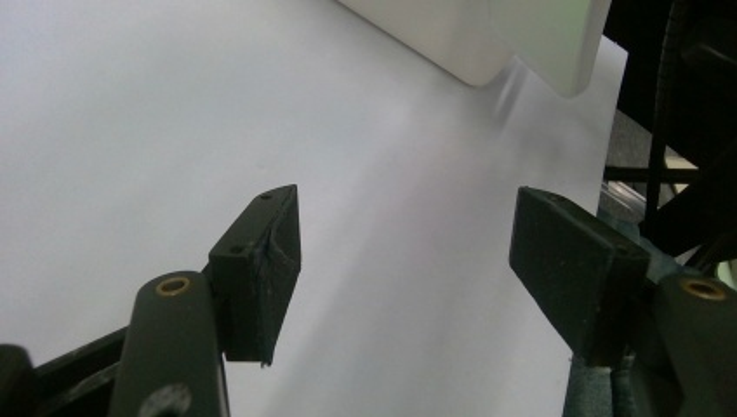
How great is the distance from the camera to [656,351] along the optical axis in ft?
0.21

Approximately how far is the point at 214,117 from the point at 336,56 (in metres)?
0.11

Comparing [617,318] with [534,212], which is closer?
[617,318]

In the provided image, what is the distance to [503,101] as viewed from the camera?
345 millimetres

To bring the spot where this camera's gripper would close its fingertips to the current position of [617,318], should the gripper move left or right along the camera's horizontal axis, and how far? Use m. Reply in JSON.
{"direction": "right", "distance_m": 0.039}

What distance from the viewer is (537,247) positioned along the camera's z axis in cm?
9.5

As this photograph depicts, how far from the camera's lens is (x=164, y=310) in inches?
2.47

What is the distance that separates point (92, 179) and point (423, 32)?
0.859ft

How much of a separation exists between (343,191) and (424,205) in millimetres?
60

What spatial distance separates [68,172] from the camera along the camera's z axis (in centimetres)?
20.9

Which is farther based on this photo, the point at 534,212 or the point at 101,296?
the point at 101,296

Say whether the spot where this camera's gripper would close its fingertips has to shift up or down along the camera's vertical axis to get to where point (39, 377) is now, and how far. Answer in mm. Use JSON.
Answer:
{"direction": "down", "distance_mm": 19}

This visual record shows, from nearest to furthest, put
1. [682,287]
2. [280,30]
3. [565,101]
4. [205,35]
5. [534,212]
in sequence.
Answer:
[682,287] → [534,212] → [205,35] → [280,30] → [565,101]

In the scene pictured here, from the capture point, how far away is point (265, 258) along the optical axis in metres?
0.08

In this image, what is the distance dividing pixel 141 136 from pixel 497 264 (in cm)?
25.1

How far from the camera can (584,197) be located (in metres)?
0.32

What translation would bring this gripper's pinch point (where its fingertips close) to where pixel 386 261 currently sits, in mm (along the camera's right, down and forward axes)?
(2, 28, 132)

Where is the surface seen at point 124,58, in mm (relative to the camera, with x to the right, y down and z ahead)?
(-162, -100, 249)

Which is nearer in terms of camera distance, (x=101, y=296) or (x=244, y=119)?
(x=101, y=296)

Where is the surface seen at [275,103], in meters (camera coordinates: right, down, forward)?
(-0.065, -0.075, 0.270)

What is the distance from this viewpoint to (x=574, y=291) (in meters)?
0.08

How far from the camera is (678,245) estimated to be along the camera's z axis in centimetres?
45.4

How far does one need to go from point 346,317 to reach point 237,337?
0.15m

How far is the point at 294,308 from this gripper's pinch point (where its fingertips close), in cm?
12.6

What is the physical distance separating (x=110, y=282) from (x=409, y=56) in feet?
0.92

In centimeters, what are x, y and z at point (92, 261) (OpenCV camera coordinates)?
(-14.3, 2.8, 19.5)

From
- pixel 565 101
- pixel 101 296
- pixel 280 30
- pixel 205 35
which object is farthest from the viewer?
pixel 565 101
